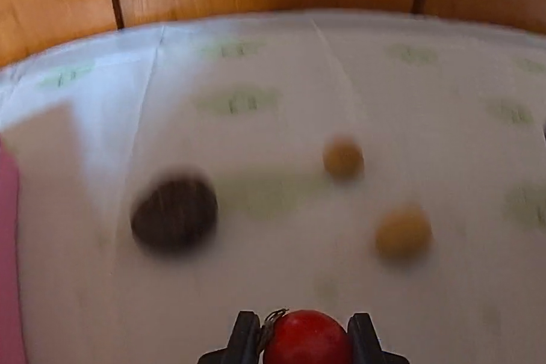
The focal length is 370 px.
Q1. Not the length, the width: how wide is the tan fruit @ (403,236)?
a: 0.028 m b: 0.015 m
A1. a

Q2. The tan fruit @ (403,236) or the red cherry tomato @ (309,350), farther from camera?
a: the red cherry tomato b: the tan fruit
A2. b

